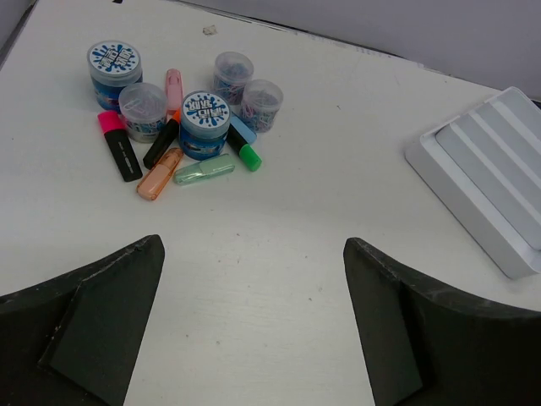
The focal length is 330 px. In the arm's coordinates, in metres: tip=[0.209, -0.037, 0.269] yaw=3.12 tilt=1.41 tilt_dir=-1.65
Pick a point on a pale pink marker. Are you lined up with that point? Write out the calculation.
Pale pink marker: pixel (173, 89)
Going straight down, the gripper lands at: (193, 331)
Offset right in the picture ≈ -0.067 m
Offset up in the picture ≈ 0.334 m
Picture right, in the arm's axes = (cos(yaw), sin(yaw)) = (cos(3.12), sin(3.12)) = (-1.000, 0.022)
Picture up, in the arm's axes = (-sin(yaw), cos(yaw)) = (-0.022, -1.000)
Move = offset right × picture right + offset up × picture up = -0.067 × (-1.000, 0.022) + 0.334 × (-0.022, -1.000) = (0.060, -0.335) m
Target = tip + move = (0.209, -0.037) + (0.060, -0.335) = (0.269, -0.372) m
Distance to move = √(0.060² + (-0.335)²) = 0.340 m
Lined up (within 0.02 m)? 0.340 ≥ 0.02, so no
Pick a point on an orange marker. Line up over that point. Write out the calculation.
Orange marker: pixel (159, 174)
Going straight down, the gripper lands at: (193, 331)
Offset right in the picture ≈ -0.064 m
Offset up in the picture ≈ 0.183 m
Picture right, in the arm's axes = (cos(yaw), sin(yaw)) = (cos(3.12), sin(3.12)) = (-1.000, 0.022)
Picture up, in the arm's axes = (-sin(yaw), cos(yaw)) = (-0.022, -1.000)
Move = offset right × picture right + offset up × picture up = -0.064 × (-1.000, 0.022) + 0.183 × (-0.022, -1.000) = (0.060, -0.184) m
Target = tip + move = (0.209, -0.037) + (0.060, -0.184) = (0.269, -0.221) m
Distance to move = √(0.060² + (-0.184)²) = 0.194 m
Lined up already (within 0.02 m)? 0.194 ≥ 0.02, so no
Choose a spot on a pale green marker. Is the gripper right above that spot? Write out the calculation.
Pale green marker: pixel (204, 169)
Going straight down, the gripper lands at: (193, 331)
Offset right in the picture ≈ -0.009 m (measured parallel to the ground, though from here the point appears right of the landing spot)
Offset up in the picture ≈ 0.201 m
Picture right, in the arm's axes = (cos(yaw), sin(yaw)) = (cos(3.12), sin(3.12)) = (-1.000, 0.022)
Picture up, in the arm's axes = (-sin(yaw), cos(yaw)) = (-0.022, -1.000)
Move = offset right × picture right + offset up × picture up = -0.009 × (-1.000, 0.022) + 0.201 × (-0.022, -1.000) = (0.005, -0.201) m
Target = tip + move = (0.209, -0.037) + (0.005, -0.201) = (0.214, -0.238) m
Distance to move = √(0.005² + (-0.201)²) = 0.201 m
Lined up (within 0.02 m)? 0.201 ≥ 0.02, so no
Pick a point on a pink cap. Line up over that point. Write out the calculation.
Pink cap: pixel (110, 121)
Going straight down, the gripper lands at: (193, 331)
Offset right in the picture ≈ -0.137 m
Offset up in the picture ≈ 0.251 m
Picture right, in the arm's axes = (cos(yaw), sin(yaw)) = (cos(3.12), sin(3.12)) = (-1.000, 0.022)
Picture up, in the arm's axes = (-sin(yaw), cos(yaw)) = (-0.022, -1.000)
Move = offset right × picture right + offset up × picture up = -0.137 × (-1.000, 0.022) + 0.251 × (-0.022, -1.000) = (0.131, -0.254) m
Target = tip + move = (0.209, -0.037) + (0.131, -0.254) = (0.340, -0.291) m
Distance to move = √(0.131² + (-0.254)²) = 0.286 m
Lined up already (within 0.02 m)? 0.286 ≥ 0.02, so no
